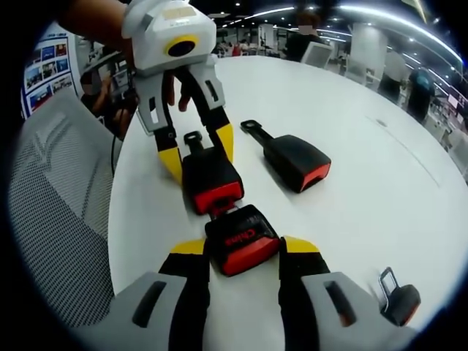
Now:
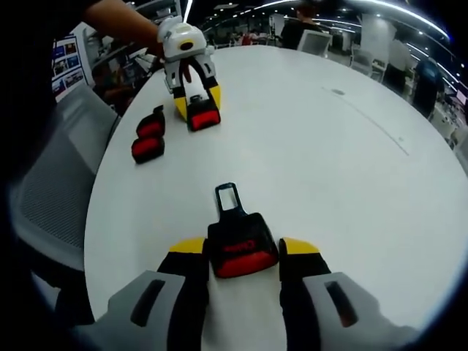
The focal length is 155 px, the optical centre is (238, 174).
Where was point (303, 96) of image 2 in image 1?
[365, 131]
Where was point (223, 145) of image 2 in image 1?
[349, 216]
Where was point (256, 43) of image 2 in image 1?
[246, 53]
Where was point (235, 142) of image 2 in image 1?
[358, 209]
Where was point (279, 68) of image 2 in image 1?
[310, 86]
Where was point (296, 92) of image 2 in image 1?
[355, 124]
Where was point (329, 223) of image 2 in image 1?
[421, 268]
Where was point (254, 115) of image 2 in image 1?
[349, 163]
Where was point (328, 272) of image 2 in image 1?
on the gripper
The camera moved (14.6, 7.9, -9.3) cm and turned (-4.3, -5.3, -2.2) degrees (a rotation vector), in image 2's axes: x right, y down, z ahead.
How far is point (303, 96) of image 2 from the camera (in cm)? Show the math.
Same point in image 1: (365, 131)
Lens distortion: too large to triangulate
Estimated depth ≈ 29.7 cm
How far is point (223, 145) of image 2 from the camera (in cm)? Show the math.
Same point in image 1: (349, 216)
Lens distortion: too large to triangulate
Estimated depth ≈ 21.2 cm
